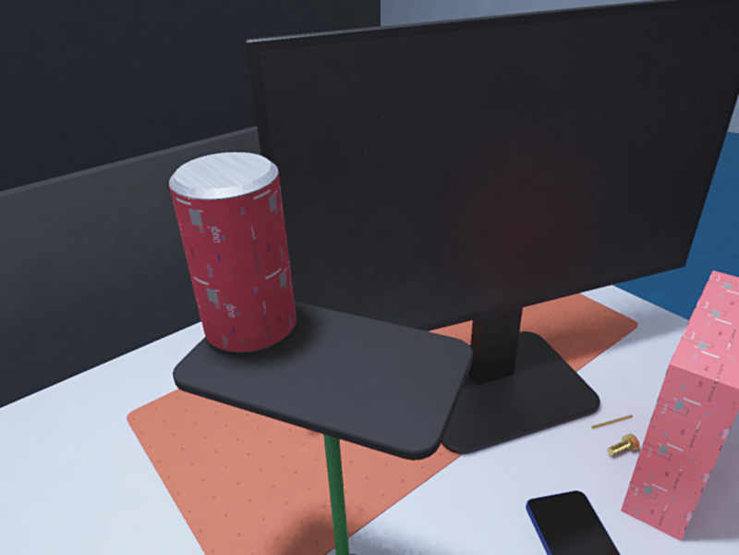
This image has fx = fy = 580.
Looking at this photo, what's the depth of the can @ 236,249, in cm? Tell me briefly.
About 34.8 cm.
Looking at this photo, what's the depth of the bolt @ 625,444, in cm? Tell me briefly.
About 67.0 cm.
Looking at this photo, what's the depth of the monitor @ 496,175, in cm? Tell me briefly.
About 58.7 cm.
